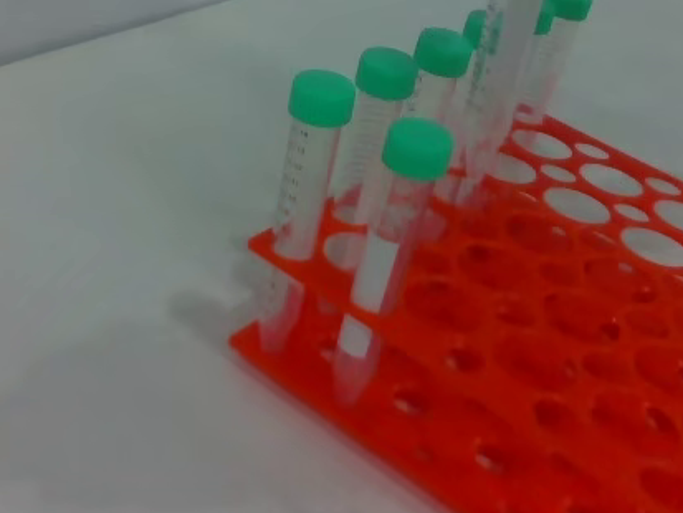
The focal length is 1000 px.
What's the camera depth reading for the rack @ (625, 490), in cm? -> 29.1
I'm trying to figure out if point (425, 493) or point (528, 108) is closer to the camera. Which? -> point (425, 493)
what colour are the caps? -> the caps are green.
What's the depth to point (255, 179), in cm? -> 48.7
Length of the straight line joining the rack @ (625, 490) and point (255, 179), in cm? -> 25.3
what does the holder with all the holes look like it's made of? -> shiny, hard plastic
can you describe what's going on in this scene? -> a red rack full of round holes sits on a pale surface, with several clear capped tubes standing along one side of it. most of the other holes are empty. the picture is a bit blurry, and some tubes are cut off at the top edge.
